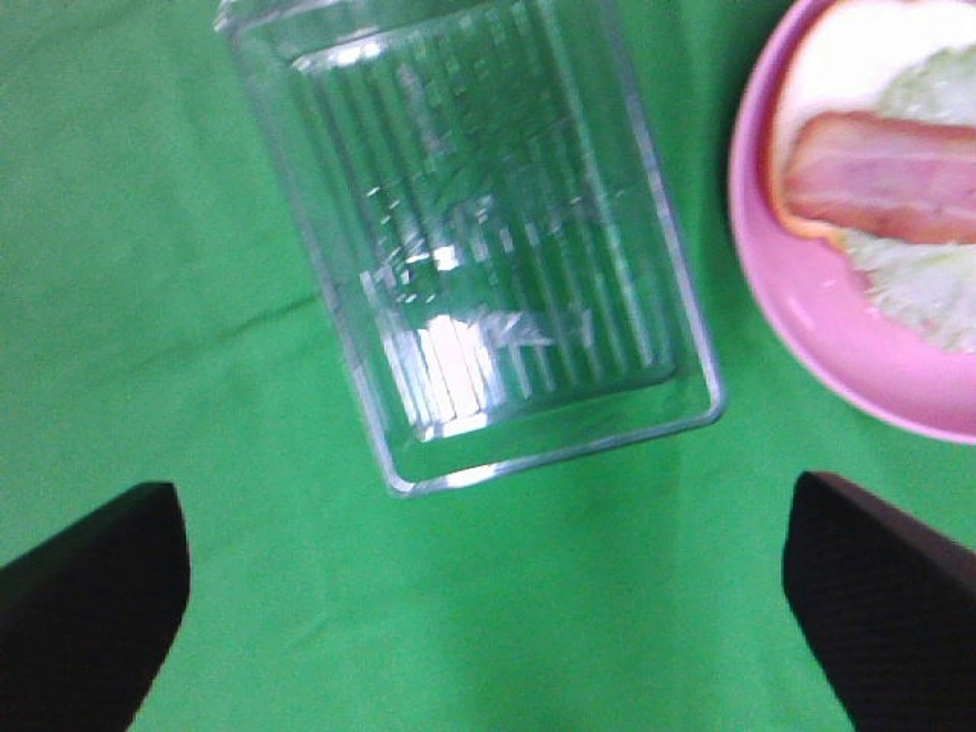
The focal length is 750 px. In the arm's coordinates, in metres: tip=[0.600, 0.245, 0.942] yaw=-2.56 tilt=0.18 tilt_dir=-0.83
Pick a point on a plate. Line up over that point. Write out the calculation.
Plate: at (870, 359)
Spot straight below the gripper: (489, 317)
Offset right in the image ≈ 0.156 m
Offset up in the image ≈ -0.010 m
Image right, in the arm's axes = (cos(yaw), sin(yaw)) = (cos(-2.56), sin(-2.56)) = (-0.836, -0.549)
Image up, in the arm's axes = (-sin(yaw), cos(yaw)) = (0.549, -0.836)
Move = offset right * image right + offset up * image up = 0.156 * (-0.836, -0.549) + (-0.010) * (0.549, -0.836) = (-0.136, -0.077) m
New position = tip + move = (0.600, 0.245) + (-0.136, -0.077) = (0.464, 0.168) m
Length of the move = sqrt((-0.136)^2 + (-0.077)^2) = 0.156 m
Lined up already (within 0.02 m)? 0.156 >= 0.02, so no
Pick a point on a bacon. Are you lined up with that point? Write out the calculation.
Bacon: at (882, 176)
Spot straight below the gripper: (489, 317)
Offset right in the image ≈ 0.143 m
Offset up in the image ≈ 0.063 m
Image right, in the arm's axes = (cos(yaw), sin(yaw)) = (cos(-2.56), sin(-2.56)) = (-0.836, -0.549)
Image up, in the arm's axes = (-sin(yaw), cos(yaw)) = (0.549, -0.836)
Move = offset right * image right + offset up * image up = 0.143 * (-0.836, -0.549) + 0.063 * (0.549, -0.836) = (-0.085, -0.131) m
New position = tip + move = (0.600, 0.245) + (-0.085, -0.131) = (0.515, 0.114) m
Length of the move = sqrt((-0.085)^2 + (-0.131)^2) = 0.156 m
Lined up (within 0.02 m)? 0.156 >= 0.02, so no
